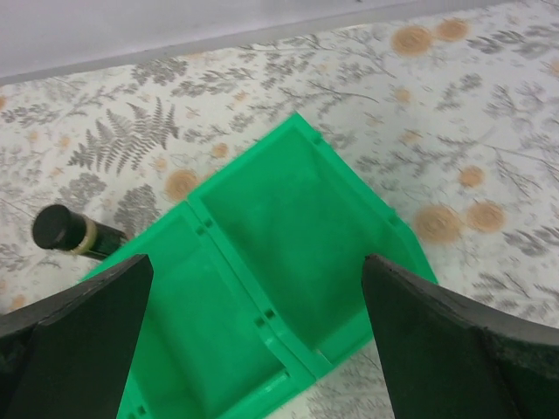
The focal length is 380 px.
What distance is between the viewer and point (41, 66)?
1.772ft

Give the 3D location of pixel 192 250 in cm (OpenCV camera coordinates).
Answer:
(-8.9, 4.2, 38.0)

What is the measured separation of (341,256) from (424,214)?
0.275ft

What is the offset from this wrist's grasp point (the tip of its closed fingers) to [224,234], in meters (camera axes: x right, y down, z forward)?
(-0.034, 0.000, 0.152)

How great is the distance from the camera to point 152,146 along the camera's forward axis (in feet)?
1.458

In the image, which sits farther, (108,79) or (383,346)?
(108,79)

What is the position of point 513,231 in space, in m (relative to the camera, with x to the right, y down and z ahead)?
(0.198, 0.019, 0.330)

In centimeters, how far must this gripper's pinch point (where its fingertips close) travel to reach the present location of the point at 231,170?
18.0

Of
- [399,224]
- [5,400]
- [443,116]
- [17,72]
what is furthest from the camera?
[17,72]

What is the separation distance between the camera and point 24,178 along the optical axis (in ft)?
1.561

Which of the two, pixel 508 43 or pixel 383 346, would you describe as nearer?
pixel 383 346

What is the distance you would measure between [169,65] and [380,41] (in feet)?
0.842

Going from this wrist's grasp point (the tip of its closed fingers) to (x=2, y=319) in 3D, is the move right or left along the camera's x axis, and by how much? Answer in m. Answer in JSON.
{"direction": "left", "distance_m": 0.051}

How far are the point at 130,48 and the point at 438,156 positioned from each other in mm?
419

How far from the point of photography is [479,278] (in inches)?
12.79

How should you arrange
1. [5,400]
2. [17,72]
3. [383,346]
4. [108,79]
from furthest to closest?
1. [17,72]
2. [108,79]
3. [383,346]
4. [5,400]

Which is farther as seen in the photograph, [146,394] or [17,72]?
[17,72]

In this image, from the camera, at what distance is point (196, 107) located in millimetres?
447

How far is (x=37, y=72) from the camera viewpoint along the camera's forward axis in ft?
1.762

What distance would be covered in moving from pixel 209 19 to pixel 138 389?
16.48 inches

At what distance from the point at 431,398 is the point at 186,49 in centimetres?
49.1

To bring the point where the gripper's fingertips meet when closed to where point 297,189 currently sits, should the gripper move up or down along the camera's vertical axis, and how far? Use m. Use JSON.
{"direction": "up", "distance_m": 0.040}

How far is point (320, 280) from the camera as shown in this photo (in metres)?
0.351

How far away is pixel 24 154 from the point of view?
1.604 ft

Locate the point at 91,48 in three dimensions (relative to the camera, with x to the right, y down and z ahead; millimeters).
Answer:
(-263, -225, 511)

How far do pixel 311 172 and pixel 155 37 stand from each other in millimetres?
296

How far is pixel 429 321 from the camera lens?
0.300 ft
